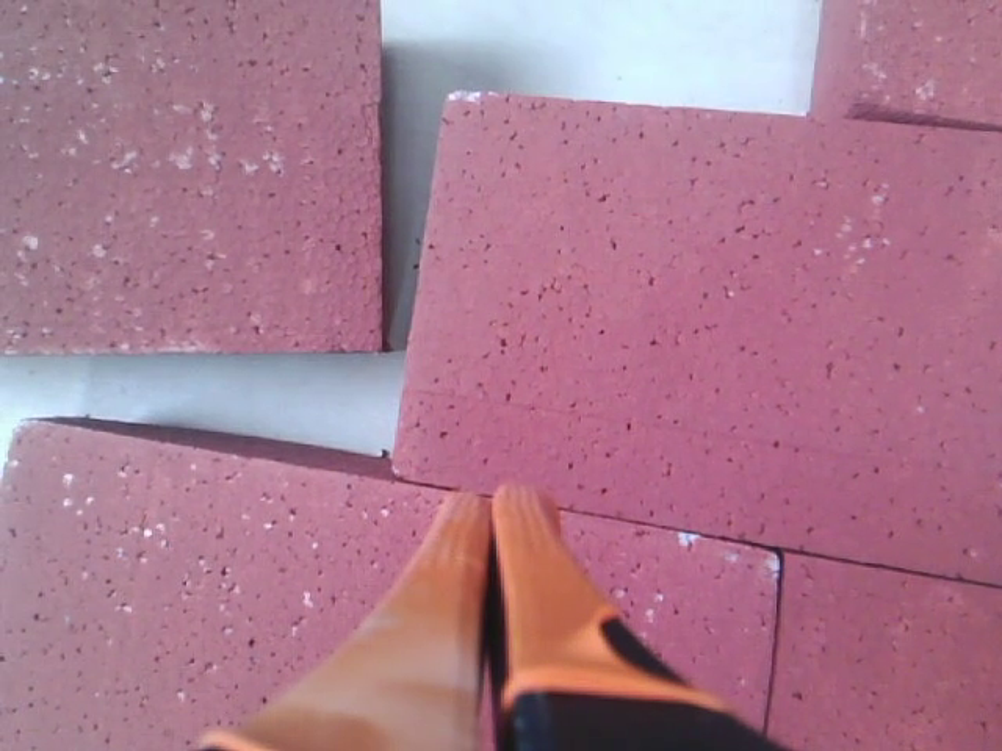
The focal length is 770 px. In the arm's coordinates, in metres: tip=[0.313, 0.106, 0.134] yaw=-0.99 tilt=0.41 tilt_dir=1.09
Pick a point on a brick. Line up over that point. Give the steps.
Brick: at (714, 324)
Spot straight below the gripper: (564, 456)
Error right in the picture ≈ 0.040 m
Error up in the picture ≈ 0.038 m
Picture right, in the arm's axes = (cos(yaw), sin(yaw)) = (cos(-0.99), sin(-0.99)) = (0.549, -0.836)
Picture up, in the arm's axes = (-sin(yaw), cos(yaw)) = (0.836, 0.549)
Move = error right · picture right + error up · picture up = 0.040 · (0.549, -0.836) + 0.038 · (0.836, 0.549) = (0.054, -0.013) m
Target = tip + move = (0.313, 0.106) + (0.054, -0.013) = (0.367, 0.093) m
Length of the move = √(0.054² + (-0.013)²) = 0.056 m
Lined up already (within 0.02 m)? 0.056 ≥ 0.02, so no
